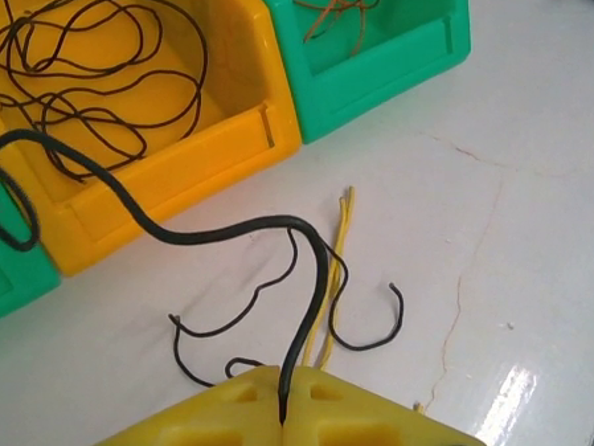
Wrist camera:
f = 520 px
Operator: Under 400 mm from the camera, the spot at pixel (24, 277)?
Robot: Yep.
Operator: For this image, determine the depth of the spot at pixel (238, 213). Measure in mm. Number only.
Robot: 258
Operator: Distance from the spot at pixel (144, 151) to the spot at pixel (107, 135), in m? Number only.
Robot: 0.021
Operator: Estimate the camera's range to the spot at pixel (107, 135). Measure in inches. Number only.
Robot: 10.2
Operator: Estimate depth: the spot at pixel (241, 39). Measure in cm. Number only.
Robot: 22.2
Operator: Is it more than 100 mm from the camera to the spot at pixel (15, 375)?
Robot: Yep.
